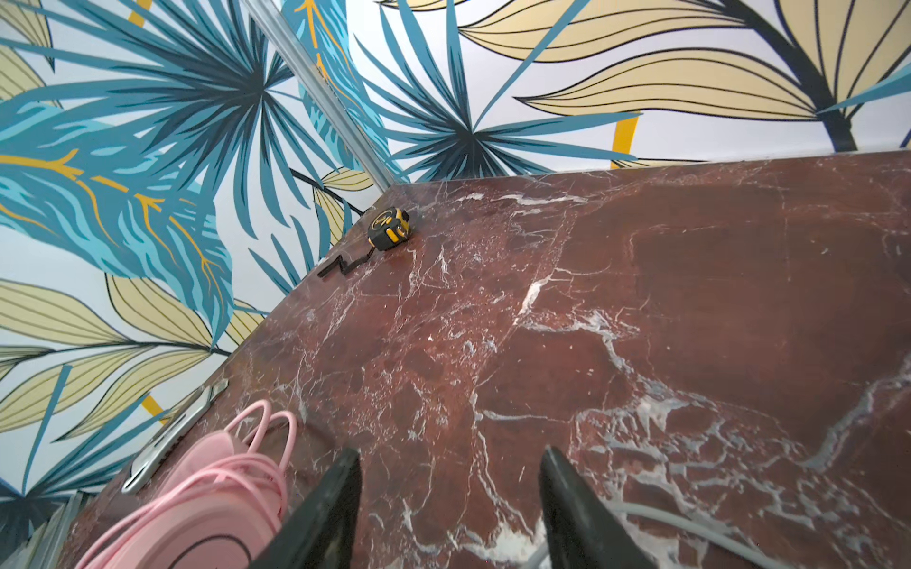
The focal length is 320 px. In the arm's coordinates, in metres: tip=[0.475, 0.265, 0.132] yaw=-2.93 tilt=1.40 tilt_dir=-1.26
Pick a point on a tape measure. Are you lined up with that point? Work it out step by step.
Tape measure: at (390, 230)
Where the gripper would land, going straight down: (556, 562)
Gap right in the picture ≈ -0.132 m
Gap up in the picture ≈ 0.360 m
Picture right, in the arm's axes = (cos(yaw), sin(yaw)) = (cos(-2.93), sin(-2.93)) = (-0.978, -0.210)
Picture up, in the arm's axes = (-sin(yaw), cos(yaw)) = (0.210, -0.978)
Move = gap right × picture right + gap up × picture up = -0.132 × (-0.978, -0.210) + 0.360 × (0.210, -0.978) = (0.205, -0.324) m
Goal = tip + move = (0.475, 0.265) + (0.205, -0.324) = (0.680, -0.059) m
Length of the move = √(0.205² + (-0.324)²) = 0.383 m
Lined up (within 0.02 m)? 0.383 ≥ 0.02, so no
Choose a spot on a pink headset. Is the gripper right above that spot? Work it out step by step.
Pink headset: at (210, 520)
Where the gripper would land, going straight down: (556, 562)
Gap right in the picture ≈ -0.193 m
Gap up in the picture ≈ 0.027 m
Picture right, in the arm's axes = (cos(yaw), sin(yaw)) = (cos(-2.93), sin(-2.93)) = (-0.978, -0.210)
Picture up, in the arm's axes = (-sin(yaw), cos(yaw)) = (0.210, -0.978)
Move = gap right × picture right + gap up × picture up = -0.193 × (-0.978, -0.210) + 0.027 × (0.210, -0.978) = (0.194, 0.014) m
Goal = tip + move = (0.475, 0.265) + (0.194, 0.014) = (0.669, 0.279) m
Length of the move = √(0.194² + 0.014²) = 0.195 m
Lined up (within 0.02 m)? 0.195 ≥ 0.02, so no
